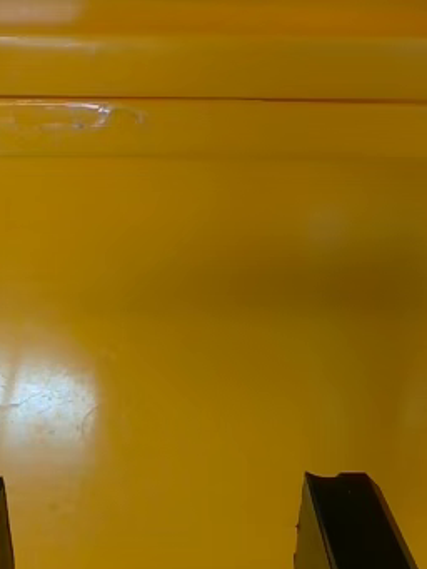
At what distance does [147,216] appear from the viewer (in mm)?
234

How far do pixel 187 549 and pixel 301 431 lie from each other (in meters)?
0.080

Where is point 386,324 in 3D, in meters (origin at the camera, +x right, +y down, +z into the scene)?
(0.067, 0.015, 0.268)

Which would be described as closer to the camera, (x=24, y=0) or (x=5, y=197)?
(x=24, y=0)

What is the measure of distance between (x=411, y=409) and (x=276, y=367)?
0.205 feet

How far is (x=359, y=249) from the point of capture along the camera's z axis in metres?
0.250

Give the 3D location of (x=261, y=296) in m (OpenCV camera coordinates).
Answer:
(0.018, 0.004, 0.255)

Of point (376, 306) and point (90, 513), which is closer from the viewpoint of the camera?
point (376, 306)

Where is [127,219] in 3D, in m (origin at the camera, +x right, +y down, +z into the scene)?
(-0.031, -0.023, 0.234)

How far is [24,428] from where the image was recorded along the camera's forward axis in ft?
0.892

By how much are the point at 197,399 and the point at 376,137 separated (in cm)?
14.7

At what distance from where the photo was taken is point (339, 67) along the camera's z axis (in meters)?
0.154

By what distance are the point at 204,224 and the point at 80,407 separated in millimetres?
93

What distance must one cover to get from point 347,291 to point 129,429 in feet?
0.344

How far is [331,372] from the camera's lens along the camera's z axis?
276 millimetres

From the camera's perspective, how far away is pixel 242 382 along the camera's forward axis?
0.897 ft

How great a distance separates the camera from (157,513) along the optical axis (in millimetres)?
301

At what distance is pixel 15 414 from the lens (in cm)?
26.8

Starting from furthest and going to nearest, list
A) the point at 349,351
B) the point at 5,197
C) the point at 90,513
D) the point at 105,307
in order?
the point at 90,513 > the point at 349,351 > the point at 105,307 > the point at 5,197

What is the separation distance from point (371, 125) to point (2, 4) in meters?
0.109

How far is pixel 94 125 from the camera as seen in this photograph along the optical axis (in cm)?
15.3

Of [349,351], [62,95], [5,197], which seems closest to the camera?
[62,95]

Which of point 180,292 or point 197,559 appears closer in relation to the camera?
point 180,292
